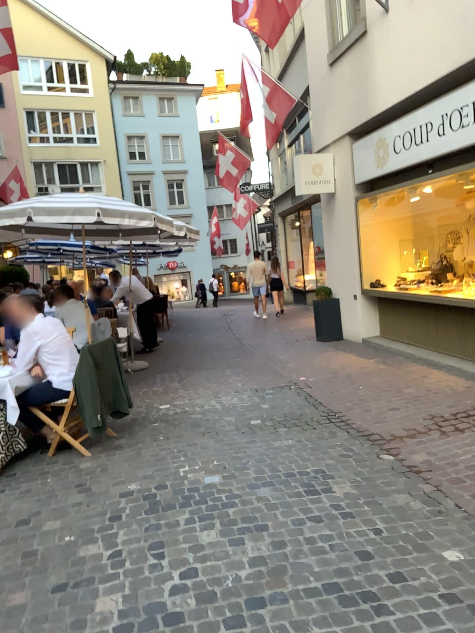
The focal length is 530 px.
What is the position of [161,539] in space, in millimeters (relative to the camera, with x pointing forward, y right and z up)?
(2783, -398, -1208)

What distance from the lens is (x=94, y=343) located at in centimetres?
438

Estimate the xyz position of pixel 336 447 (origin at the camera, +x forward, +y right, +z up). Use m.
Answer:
(4.00, 0.76, -1.05)

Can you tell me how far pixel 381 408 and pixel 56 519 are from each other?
115 inches

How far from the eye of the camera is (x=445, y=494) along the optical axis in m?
3.17

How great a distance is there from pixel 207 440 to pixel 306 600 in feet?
7.09

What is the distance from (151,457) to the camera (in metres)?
4.02

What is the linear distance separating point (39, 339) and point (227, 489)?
6.73 ft

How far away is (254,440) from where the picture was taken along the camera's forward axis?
4246mm

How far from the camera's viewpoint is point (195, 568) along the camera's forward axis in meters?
2.50

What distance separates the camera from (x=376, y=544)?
2.62m

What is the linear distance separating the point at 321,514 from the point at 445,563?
0.71 metres

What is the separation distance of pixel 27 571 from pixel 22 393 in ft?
5.99

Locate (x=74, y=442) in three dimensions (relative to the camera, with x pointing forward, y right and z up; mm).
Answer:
(4117, -1262, -1036)

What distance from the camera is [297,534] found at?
108 inches

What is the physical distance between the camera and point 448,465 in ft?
11.6

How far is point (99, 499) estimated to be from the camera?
11.0 feet
